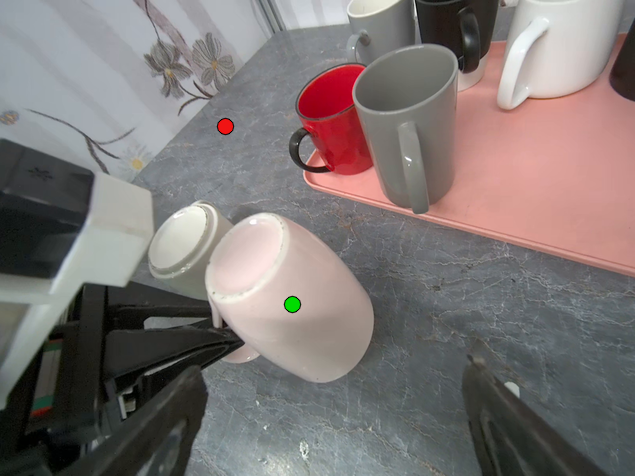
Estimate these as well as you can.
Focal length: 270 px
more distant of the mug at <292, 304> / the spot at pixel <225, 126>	The spot at pixel <225, 126>
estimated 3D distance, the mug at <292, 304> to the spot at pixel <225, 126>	19.5 in
